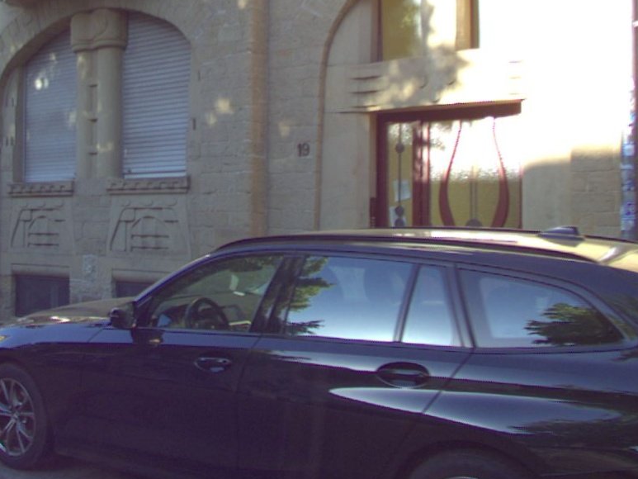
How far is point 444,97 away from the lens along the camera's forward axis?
25.1ft

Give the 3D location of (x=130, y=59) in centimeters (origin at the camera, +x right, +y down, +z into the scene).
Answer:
(-216, -204, 930)

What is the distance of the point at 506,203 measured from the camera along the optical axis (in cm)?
777

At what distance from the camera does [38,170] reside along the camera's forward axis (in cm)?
1011

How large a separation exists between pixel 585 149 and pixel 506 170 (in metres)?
0.85

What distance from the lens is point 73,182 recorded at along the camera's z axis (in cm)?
964

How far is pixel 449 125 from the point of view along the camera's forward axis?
316 inches

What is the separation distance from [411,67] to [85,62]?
3953 mm

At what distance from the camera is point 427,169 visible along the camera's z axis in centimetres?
810

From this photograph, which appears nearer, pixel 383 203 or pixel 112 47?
pixel 383 203

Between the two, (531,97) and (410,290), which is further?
(531,97)

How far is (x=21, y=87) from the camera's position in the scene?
400 inches

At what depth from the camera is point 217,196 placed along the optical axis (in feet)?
27.6

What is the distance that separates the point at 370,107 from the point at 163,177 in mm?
2510

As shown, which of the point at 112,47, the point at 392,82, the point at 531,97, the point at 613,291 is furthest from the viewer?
the point at 112,47

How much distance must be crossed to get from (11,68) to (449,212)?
5809 millimetres

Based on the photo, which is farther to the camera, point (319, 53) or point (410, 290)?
point (319, 53)

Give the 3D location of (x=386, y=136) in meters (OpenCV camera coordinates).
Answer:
(0.63, -0.98, 8.31)

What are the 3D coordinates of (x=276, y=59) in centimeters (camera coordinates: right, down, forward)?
(-42, -177, 836)

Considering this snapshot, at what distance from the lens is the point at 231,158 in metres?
8.29

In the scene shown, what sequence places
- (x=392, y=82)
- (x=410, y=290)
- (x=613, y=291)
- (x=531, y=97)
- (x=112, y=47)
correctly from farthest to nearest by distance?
1. (x=112, y=47)
2. (x=392, y=82)
3. (x=531, y=97)
4. (x=410, y=290)
5. (x=613, y=291)

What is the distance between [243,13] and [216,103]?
0.92m

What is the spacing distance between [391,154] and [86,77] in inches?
147
